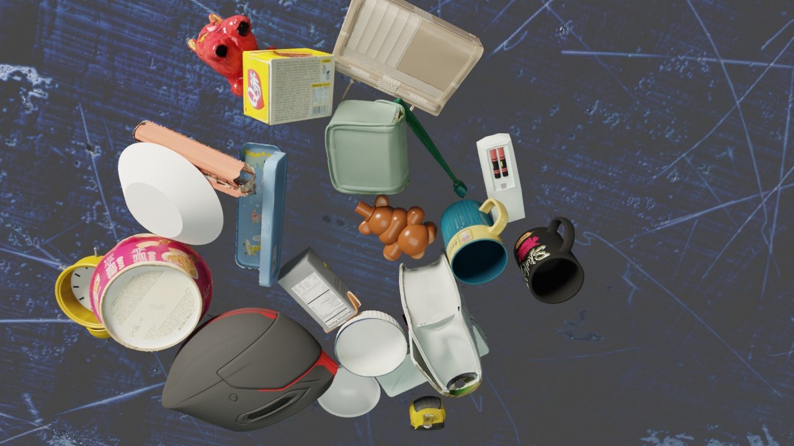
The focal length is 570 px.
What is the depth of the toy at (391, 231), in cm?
86.7
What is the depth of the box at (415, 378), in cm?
97.4
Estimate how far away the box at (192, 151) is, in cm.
79.0
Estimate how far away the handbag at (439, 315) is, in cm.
85.4
